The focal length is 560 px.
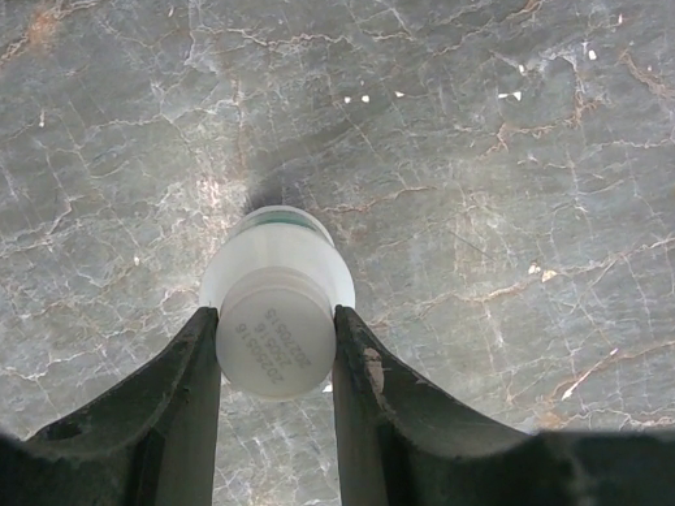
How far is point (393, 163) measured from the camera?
0.238 m

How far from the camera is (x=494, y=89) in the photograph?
232 millimetres

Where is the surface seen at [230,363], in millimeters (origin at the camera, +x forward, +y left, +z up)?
(130, 25, -26)

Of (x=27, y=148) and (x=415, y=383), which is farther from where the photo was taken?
(x=27, y=148)

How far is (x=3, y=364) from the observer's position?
0.844 ft

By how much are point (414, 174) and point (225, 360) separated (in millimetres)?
138

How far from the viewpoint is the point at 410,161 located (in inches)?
9.40

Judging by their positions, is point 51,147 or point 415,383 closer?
point 415,383

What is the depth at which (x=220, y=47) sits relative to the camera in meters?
0.222

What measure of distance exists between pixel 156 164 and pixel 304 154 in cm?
6.4

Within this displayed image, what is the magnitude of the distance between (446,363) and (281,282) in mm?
153

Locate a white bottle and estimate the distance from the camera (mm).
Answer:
(276,263), 149 mm

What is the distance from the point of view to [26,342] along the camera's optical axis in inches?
10.01

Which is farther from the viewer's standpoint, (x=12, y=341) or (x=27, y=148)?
(x=12, y=341)

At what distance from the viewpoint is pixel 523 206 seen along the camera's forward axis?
0.806ft

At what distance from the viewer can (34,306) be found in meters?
0.249

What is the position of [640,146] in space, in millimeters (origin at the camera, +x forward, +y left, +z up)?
(241, -123, 44)

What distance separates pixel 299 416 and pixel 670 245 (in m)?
0.181
